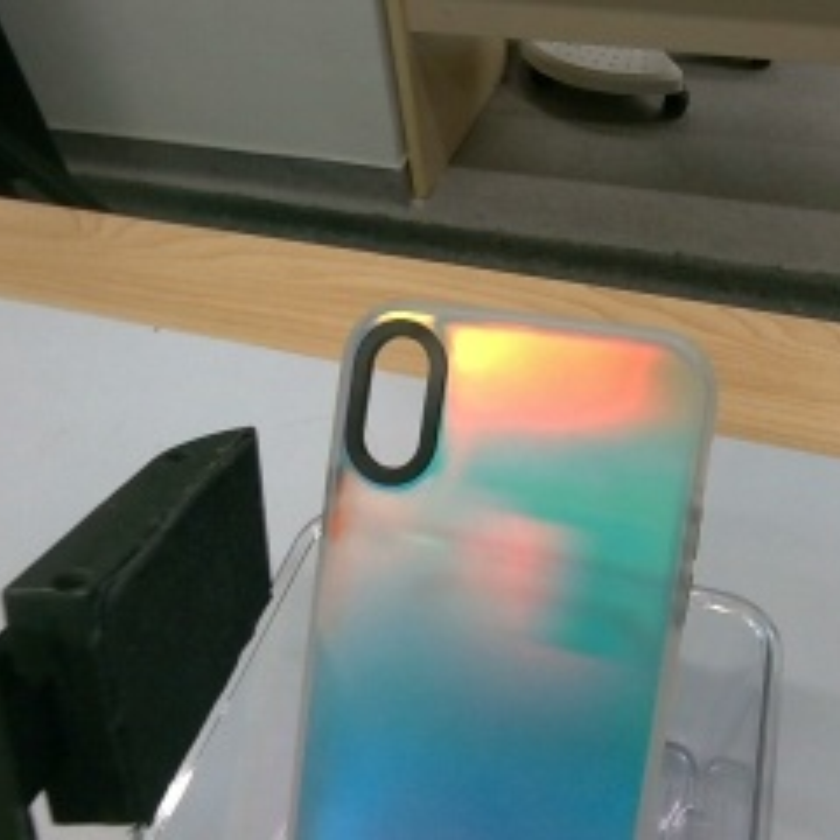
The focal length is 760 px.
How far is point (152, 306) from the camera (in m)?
0.365
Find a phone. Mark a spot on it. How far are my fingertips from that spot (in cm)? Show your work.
Where the fingertips would meet: pixel (562, 463), depth ≈ 11.2 cm
Phone: pixel (502, 593), depth ≈ 14.4 cm
Ahead = object depth - fingertip depth = 14.4 - 11.2 = 3.2 cm
Right of the fingertips ≈ -0.9 cm
Down from the fingertips ≈ 2.6 cm
Total distance = √(ahead² + right² + down²) = √(3.2² + (-0.9)² + 2.6²) = 4.2 cm
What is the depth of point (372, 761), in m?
0.145
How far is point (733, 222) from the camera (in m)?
1.392
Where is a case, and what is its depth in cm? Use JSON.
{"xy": [719, 764], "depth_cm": 19.3}
